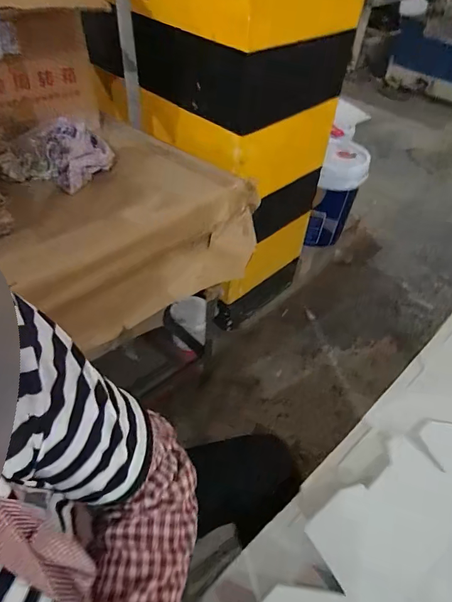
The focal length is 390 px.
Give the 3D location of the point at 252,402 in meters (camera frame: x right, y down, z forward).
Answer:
(0.095, 0.370, 1.400)

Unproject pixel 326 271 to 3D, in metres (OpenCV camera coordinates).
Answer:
(0.528, -0.148, 2.054)

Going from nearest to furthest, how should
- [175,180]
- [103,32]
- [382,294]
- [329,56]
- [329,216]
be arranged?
[175,180] < [329,56] < [103,32] < [329,216] < [382,294]

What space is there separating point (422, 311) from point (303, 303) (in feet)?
1.870

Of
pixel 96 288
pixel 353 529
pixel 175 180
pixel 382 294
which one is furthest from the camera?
pixel 382 294

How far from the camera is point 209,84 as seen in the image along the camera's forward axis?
115.7 cm

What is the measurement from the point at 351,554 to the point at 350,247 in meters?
1.837

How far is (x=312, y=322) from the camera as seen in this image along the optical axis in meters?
1.783

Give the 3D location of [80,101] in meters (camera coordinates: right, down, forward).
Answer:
(-0.380, -0.519, 1.056)

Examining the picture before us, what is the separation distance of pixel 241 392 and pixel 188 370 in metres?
0.213

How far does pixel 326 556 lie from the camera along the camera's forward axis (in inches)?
18.25

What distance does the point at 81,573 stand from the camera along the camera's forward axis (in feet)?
0.810

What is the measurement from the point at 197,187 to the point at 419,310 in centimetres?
144.3

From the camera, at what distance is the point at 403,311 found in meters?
1.914

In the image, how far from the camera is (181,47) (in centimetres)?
112.4

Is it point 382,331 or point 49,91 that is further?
point 382,331

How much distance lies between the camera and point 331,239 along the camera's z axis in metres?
1.879

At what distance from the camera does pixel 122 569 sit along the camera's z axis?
0.288 metres

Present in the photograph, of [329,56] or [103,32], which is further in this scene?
[103,32]

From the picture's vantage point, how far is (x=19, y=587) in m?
0.219

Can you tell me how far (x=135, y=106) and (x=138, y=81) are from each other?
81mm

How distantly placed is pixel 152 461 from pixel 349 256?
1.987 m

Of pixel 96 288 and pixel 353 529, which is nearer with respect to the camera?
pixel 353 529
